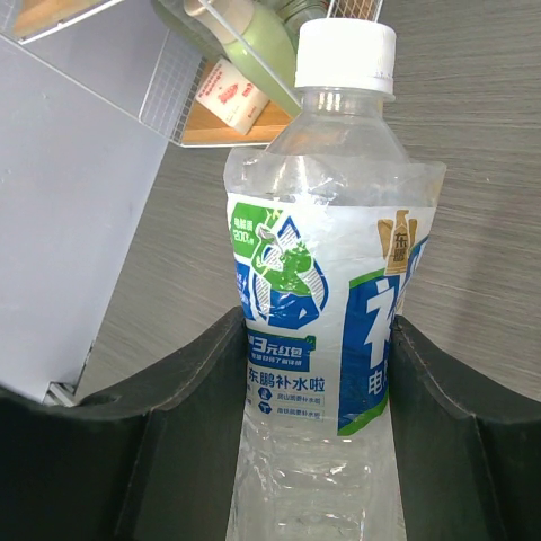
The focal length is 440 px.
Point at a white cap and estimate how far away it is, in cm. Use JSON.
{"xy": [345, 53], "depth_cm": 12.5}
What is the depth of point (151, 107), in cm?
62.7
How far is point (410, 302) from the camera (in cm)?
41.5
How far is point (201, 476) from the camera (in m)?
0.088
